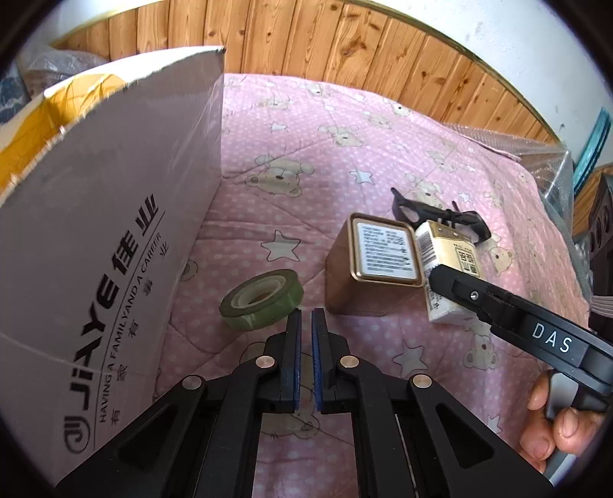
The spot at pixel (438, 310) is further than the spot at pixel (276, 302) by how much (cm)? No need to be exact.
The depth of the spot at pixel (438, 310) exceeds that of the spot at pixel (276, 302) by 3 centimeters.
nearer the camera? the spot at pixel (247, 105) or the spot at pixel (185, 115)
Comparing how far the spot at pixel (247, 105) and the spot at pixel (185, 115) are from the camera, the nearer is the spot at pixel (185, 115).
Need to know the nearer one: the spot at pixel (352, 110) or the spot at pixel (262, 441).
In the comparison between the spot at pixel (352, 110) and the spot at pixel (262, 441), the closer to the camera is the spot at pixel (262, 441).
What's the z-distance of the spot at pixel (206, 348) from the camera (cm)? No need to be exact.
The spot at pixel (206, 348) sits 12 centimeters from the camera.
